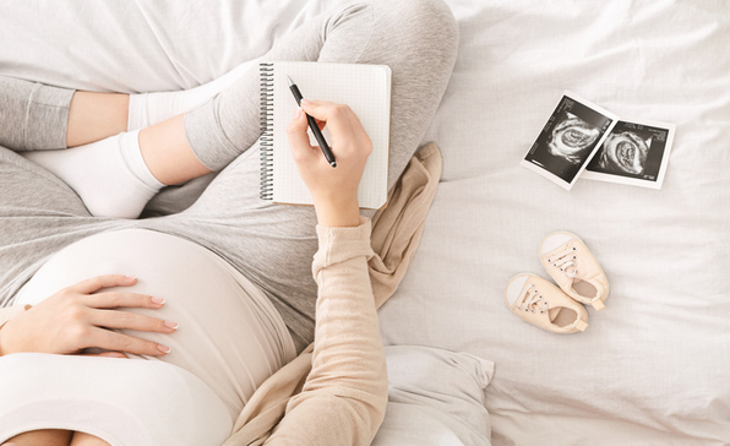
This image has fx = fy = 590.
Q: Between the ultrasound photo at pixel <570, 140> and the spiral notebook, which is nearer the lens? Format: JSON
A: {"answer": "spiral notebook"}
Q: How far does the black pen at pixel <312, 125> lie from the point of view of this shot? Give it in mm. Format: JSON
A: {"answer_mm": 697}
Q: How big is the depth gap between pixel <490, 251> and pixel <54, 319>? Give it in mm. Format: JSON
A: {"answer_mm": 241}
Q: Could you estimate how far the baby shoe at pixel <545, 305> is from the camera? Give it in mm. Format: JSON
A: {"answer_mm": 864}
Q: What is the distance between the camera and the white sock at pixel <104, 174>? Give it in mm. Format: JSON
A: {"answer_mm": 927}
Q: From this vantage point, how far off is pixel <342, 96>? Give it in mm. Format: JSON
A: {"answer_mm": 761}
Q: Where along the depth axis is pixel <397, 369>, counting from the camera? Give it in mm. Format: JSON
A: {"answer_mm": 863}
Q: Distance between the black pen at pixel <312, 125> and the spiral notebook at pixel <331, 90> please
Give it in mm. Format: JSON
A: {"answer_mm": 87}
